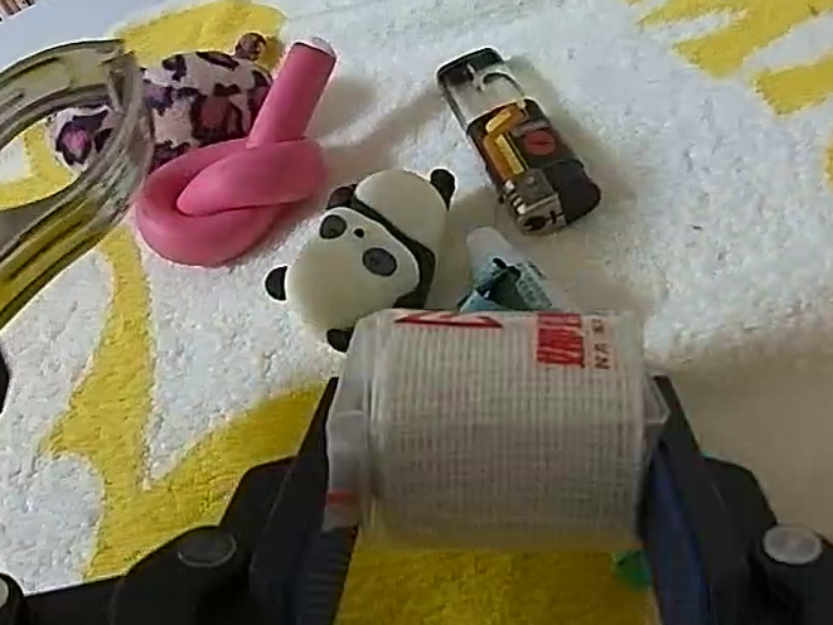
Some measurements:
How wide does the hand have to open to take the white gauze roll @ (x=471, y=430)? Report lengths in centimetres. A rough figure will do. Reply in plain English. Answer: A gripper closing on the white gauze roll @ (x=471, y=430) needs an opening of about 4 cm.
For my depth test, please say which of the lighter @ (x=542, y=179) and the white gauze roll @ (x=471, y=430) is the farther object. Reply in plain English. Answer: Between the lighter @ (x=542, y=179) and the white gauze roll @ (x=471, y=430), the greater distance from the camera belongs to the lighter.
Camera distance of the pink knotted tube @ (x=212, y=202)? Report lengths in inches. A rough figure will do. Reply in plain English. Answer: The distance from the camera to the pink knotted tube @ (x=212, y=202) is 9 in.
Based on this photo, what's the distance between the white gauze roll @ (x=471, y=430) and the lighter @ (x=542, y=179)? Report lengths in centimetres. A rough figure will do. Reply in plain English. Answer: distance from the white gauze roll @ (x=471, y=430) to the lighter @ (x=542, y=179) is roughly 10 cm
